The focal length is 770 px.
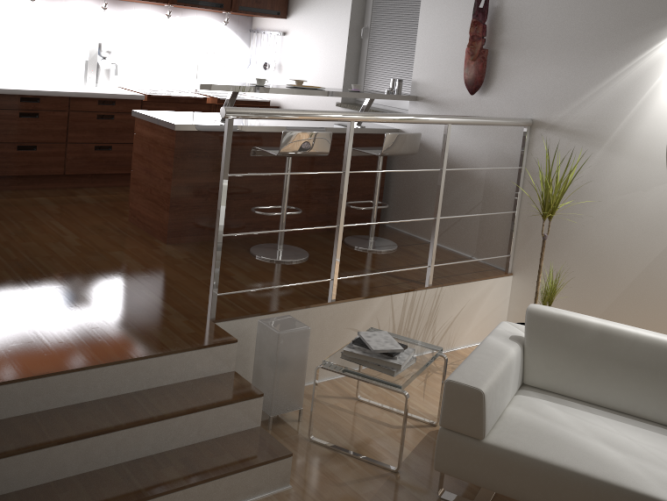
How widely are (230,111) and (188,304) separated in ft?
3.46

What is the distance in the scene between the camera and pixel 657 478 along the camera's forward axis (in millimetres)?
3006

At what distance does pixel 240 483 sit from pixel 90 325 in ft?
3.34

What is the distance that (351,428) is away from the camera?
3.95m

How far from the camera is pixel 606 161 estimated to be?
182 inches

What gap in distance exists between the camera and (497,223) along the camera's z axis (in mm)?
5320

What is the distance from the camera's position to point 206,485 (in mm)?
3134

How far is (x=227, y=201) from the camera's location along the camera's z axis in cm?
523

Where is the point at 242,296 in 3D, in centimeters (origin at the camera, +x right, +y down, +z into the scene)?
(-49, 24, 424)

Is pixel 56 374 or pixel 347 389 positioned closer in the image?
pixel 56 374

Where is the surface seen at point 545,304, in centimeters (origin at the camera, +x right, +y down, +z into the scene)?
(121, 30, 448)

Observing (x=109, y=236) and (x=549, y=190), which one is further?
(x=109, y=236)

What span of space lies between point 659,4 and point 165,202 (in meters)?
3.25

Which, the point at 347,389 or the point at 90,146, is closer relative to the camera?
the point at 347,389

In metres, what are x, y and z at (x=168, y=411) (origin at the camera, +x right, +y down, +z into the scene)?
(-0.67, 0.64, 3.28)

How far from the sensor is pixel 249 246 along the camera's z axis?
5207 mm

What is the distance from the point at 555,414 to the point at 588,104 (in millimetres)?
2106

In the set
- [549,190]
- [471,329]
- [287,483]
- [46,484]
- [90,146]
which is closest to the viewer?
[46,484]

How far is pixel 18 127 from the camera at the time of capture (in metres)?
5.86

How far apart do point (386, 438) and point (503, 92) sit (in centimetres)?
250

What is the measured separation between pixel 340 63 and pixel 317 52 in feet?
1.15

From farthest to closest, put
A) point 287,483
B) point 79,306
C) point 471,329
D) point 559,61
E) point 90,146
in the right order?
point 90,146 → point 471,329 → point 559,61 → point 79,306 → point 287,483

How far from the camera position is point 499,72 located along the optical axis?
16.9ft
